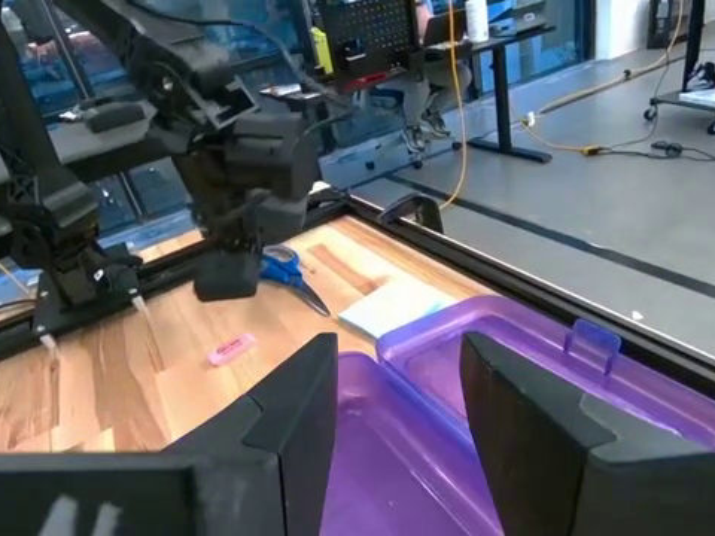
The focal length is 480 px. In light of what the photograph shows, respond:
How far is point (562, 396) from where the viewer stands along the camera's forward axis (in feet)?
0.241

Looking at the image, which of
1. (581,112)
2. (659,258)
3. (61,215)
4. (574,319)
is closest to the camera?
(574,319)

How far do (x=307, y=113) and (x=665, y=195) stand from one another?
96.87 inches

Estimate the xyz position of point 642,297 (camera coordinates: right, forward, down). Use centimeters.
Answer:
(104.0, 173.9, 10.6)

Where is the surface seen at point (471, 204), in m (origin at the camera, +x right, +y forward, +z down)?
(0.640, 2.700, -0.355)

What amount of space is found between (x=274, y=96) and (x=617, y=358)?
96.50 inches

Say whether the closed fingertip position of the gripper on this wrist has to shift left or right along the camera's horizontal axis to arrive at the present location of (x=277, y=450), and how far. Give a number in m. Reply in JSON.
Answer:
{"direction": "left", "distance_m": 0.021}

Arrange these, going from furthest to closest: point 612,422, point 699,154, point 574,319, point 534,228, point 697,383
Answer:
point 699,154, point 534,228, point 574,319, point 697,383, point 612,422

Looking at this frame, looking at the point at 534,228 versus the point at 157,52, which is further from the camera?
the point at 534,228

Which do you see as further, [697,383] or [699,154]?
[699,154]

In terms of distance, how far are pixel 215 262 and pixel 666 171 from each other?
2793 millimetres

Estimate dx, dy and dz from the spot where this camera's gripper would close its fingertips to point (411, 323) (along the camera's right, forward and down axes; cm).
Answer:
(3.5, 29.9, 2.9)

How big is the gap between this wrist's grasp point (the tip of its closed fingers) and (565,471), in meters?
0.050

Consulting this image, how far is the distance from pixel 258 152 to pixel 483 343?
37.9 cm

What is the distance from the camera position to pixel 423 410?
32.1 cm

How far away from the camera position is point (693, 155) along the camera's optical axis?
8.830 feet

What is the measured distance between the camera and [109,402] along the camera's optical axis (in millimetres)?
442

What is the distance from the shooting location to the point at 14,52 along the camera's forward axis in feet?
1.546

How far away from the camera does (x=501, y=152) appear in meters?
3.321

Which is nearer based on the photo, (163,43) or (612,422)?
(612,422)

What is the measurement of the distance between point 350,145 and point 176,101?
129.90 inches

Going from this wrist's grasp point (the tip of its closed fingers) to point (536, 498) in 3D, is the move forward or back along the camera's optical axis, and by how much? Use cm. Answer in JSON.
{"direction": "back", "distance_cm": 3.9}

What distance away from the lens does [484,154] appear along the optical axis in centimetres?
335.5

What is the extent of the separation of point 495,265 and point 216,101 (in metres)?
0.306

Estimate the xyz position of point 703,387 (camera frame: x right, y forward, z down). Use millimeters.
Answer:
(229, 314, 79)

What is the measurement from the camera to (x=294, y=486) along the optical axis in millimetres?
64

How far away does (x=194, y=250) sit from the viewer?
26.25 inches
